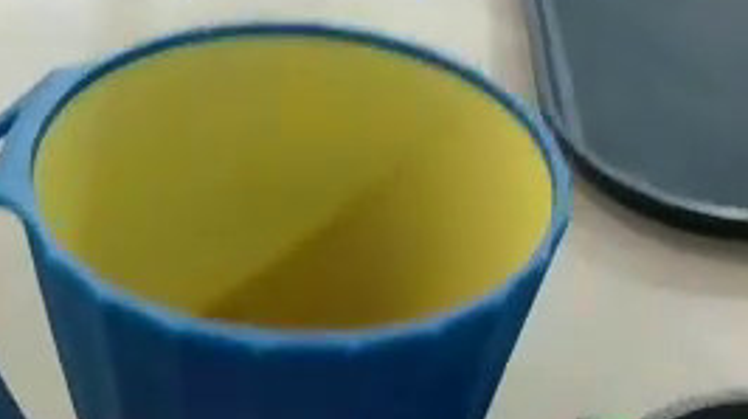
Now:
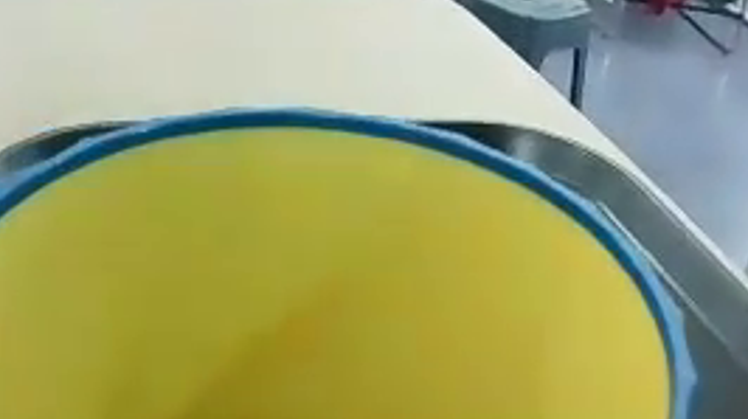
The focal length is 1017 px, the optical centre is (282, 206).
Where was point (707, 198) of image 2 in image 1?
out of view
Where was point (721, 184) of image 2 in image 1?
out of view
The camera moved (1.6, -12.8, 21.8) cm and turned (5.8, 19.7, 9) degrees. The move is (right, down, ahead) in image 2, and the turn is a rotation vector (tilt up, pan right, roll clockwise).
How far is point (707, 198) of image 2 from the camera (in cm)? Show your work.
Same point in image 1: out of view, so can't triangulate
Depth by eye ≈ 221.8 cm
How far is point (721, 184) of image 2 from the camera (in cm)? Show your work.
Same point in image 1: out of view, so can't triangulate
Depth by eye ≈ 229.7 cm
